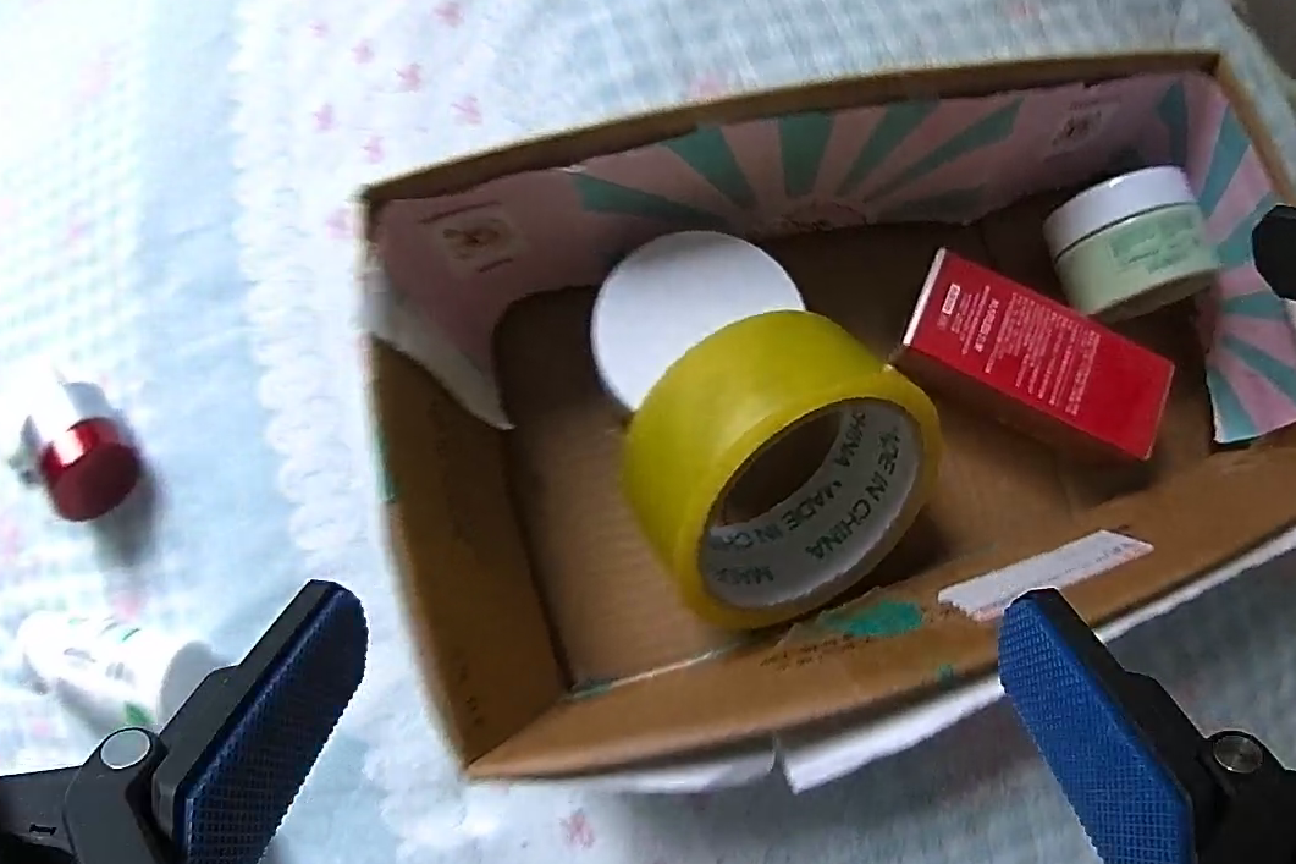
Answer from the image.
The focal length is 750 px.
### The yellow tape roll: which way does the cardboard box seen at (566, 658) have to move to get there, right or left?
right

### To get the cardboard box seen at (566, 658) over to the red carton seen at (993, 344), would it have to go right or left in the image?
right

### Looking at the gripper camera image, is the yellow tape roll wider than 0.21 m?
No

